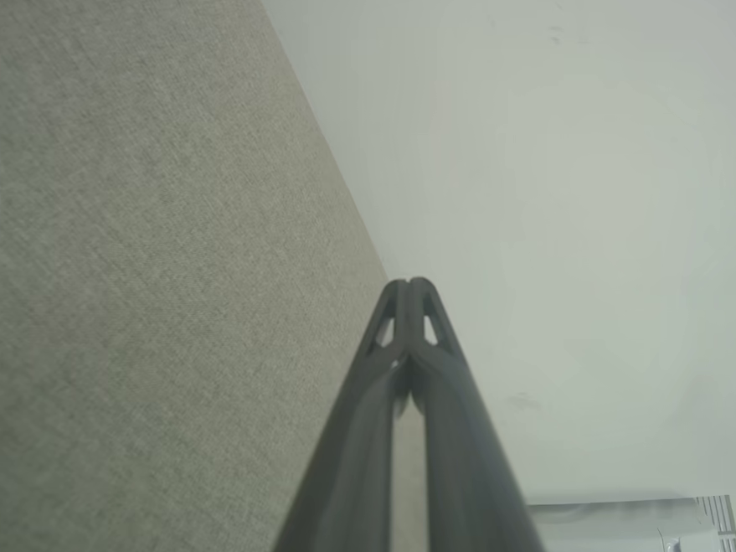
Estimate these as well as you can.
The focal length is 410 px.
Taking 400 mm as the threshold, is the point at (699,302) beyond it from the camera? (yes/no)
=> Yes.
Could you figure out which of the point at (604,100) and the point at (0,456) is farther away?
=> point at (604,100)
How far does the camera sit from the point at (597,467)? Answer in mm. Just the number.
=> 997
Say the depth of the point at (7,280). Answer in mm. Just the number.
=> 137
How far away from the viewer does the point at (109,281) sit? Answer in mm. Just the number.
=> 166
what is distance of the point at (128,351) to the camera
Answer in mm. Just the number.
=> 169
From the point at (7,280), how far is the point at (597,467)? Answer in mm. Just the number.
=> 1216
